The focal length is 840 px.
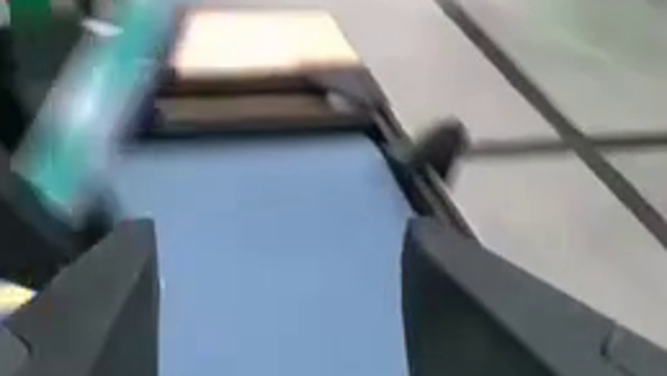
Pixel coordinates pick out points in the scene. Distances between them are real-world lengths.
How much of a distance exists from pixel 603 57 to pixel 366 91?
2227 mm

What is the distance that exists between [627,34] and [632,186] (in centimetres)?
89.9

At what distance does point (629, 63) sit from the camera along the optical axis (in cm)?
277.0

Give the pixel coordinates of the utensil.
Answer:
(145, 11)

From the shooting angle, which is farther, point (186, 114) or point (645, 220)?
point (645, 220)

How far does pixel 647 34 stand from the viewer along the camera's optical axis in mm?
2973

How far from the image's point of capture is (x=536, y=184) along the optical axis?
2144 millimetres

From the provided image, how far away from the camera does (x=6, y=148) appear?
0.22m

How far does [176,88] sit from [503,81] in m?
1.96

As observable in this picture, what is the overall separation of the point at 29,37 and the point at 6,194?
2.71 inches

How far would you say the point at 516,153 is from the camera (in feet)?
7.36

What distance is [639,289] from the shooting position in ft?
6.29

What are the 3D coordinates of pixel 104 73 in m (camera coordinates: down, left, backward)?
(-0.027, 0.053, -0.187)

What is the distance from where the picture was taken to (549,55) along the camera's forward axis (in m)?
2.71

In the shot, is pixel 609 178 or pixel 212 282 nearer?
pixel 212 282

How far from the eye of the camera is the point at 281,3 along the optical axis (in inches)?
104.22

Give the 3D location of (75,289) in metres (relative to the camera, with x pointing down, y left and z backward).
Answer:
(0.010, 0.026, -0.083)
